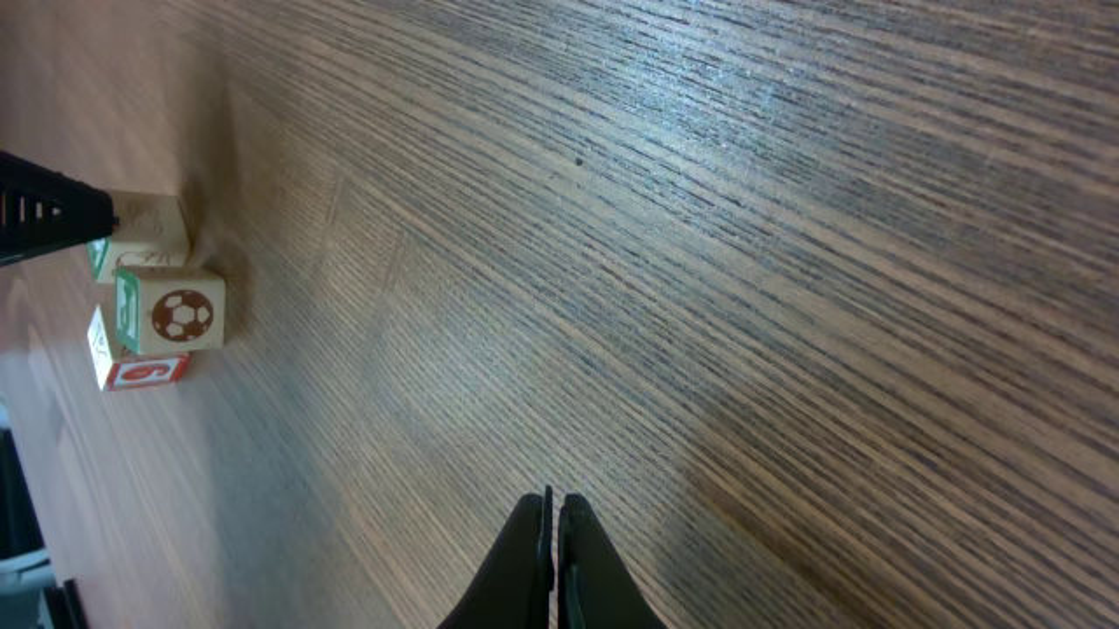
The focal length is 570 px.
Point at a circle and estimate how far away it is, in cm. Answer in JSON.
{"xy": [180, 313], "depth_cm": 21.8}
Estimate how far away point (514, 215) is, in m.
0.128
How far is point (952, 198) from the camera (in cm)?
7.8
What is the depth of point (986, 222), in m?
0.075
